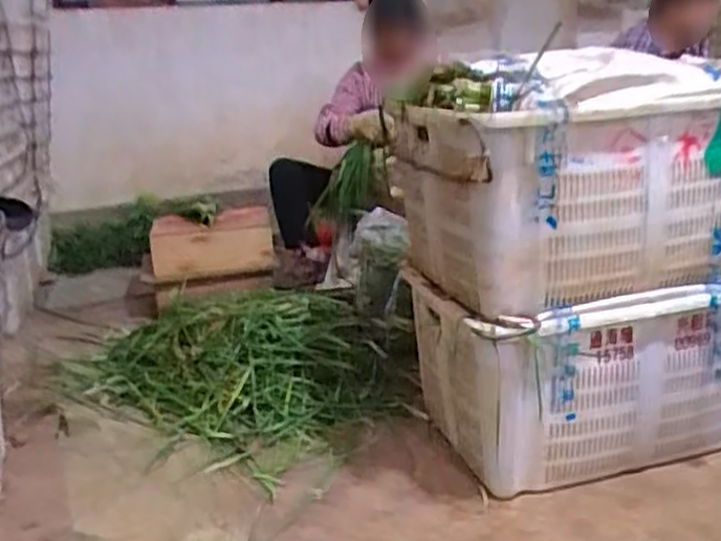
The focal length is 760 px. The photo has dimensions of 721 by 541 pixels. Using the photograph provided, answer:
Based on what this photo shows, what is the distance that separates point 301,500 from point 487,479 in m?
0.37

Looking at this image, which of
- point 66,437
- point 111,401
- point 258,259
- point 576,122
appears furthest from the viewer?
point 258,259

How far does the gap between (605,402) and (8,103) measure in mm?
2180

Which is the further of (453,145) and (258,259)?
(258,259)

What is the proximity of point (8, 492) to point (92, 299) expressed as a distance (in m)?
1.25

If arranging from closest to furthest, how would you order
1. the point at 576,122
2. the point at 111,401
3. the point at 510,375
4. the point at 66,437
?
1. the point at 576,122
2. the point at 510,375
3. the point at 66,437
4. the point at 111,401

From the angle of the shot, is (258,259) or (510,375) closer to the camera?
(510,375)

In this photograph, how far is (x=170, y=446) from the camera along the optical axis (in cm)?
166.7

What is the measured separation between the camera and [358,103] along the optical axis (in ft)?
8.30

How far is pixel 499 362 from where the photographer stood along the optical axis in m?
1.31

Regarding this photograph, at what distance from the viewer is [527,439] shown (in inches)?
55.28

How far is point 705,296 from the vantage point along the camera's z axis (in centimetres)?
134.3

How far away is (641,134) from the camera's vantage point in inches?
46.94

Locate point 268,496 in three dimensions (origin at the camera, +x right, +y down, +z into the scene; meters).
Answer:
(-0.178, 0.439, 1.484)

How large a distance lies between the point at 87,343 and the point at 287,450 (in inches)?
38.69

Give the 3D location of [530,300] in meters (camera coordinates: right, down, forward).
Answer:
(0.286, 0.050, 1.269)

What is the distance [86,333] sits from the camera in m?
2.39

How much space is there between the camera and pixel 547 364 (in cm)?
129.0

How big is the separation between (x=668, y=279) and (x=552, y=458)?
0.39 meters

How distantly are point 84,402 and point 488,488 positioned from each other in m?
1.01

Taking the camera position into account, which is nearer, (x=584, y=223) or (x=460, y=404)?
(x=584, y=223)

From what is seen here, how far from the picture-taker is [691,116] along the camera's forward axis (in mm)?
1243

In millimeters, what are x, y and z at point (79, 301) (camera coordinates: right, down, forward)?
(-998, 110, 2728)
